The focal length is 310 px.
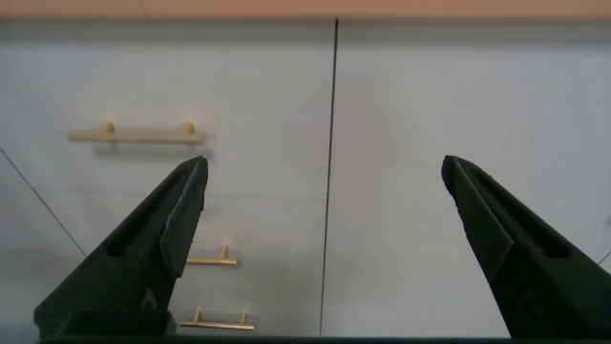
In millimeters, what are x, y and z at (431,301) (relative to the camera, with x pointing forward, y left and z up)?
(640, -263, -272)

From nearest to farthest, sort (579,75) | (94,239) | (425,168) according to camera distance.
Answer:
1. (579,75)
2. (425,168)
3. (94,239)

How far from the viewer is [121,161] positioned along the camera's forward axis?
38.8 cm

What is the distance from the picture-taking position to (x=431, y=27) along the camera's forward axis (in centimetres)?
26.4

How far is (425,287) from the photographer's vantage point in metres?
0.601

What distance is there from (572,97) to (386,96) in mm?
186

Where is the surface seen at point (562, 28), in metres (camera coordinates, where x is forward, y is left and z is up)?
(0.263, -0.220, 0.120)

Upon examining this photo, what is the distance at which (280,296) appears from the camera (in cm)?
63.2

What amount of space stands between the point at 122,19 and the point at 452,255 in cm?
55.1

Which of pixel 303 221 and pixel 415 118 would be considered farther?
pixel 303 221

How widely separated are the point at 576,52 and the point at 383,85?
0.552ft

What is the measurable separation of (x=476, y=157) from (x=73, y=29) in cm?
43.6

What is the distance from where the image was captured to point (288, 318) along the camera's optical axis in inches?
27.80

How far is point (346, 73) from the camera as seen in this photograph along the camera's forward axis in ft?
0.990

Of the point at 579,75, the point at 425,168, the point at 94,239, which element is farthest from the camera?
the point at 94,239

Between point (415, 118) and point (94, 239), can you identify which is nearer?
point (415, 118)

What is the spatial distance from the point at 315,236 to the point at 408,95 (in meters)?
0.264

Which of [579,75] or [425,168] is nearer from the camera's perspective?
[579,75]

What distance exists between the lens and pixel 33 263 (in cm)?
59.2

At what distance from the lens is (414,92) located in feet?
1.031

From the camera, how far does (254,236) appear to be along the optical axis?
19.39 inches

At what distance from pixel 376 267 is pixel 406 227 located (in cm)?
11.7

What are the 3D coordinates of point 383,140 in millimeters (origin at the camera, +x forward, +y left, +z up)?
(360, -92, 33)
